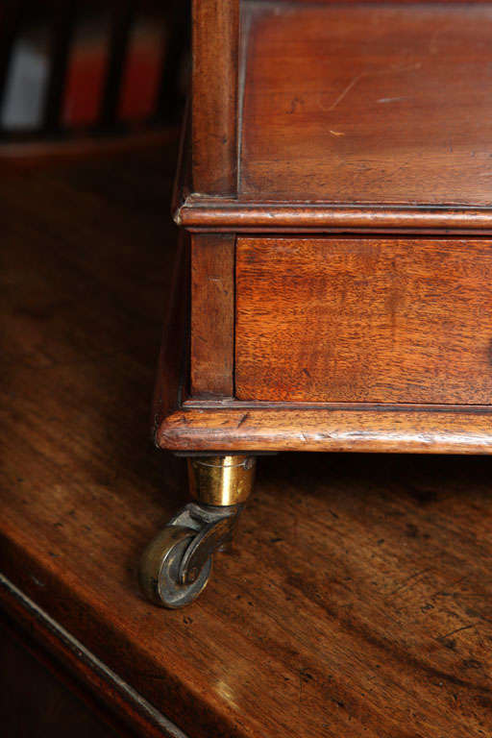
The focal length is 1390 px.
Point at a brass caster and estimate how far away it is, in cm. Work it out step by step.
Position in the image: (196, 531)
Opposite edges: (156, 602), (238, 456)
Span in pixels = sqrt((238 - 156)^2 + (602 - 456)^2) = 167 px
True span: about 7.1 cm
Depth = focal length * true span / span in pixels = 1390 * 7.1 / 167 = 59.1 cm
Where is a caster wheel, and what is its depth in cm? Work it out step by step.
Position in the image: (169, 569)
Opposite edges: (170, 526), (170, 607)
Span in pixels = 607 - 526 = 81 px
True span: about 3.4 cm
Depth = focal length * true span / span in pixels = 1390 * 3.4 / 81 = 58.3 cm
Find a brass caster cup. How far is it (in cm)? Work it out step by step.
Position in the image: (221, 479)
Opposite edges: (189, 480), (254, 478)
Span in pixels = sqrt((254 - 189)^2 + (480 - 478)^2) = 65 px
True span: about 2.7 cm
Depth = focal length * true span / span in pixels = 1390 * 2.7 / 65 = 57.7 cm
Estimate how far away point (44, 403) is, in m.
0.748
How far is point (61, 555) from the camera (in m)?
0.622
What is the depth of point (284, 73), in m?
0.588
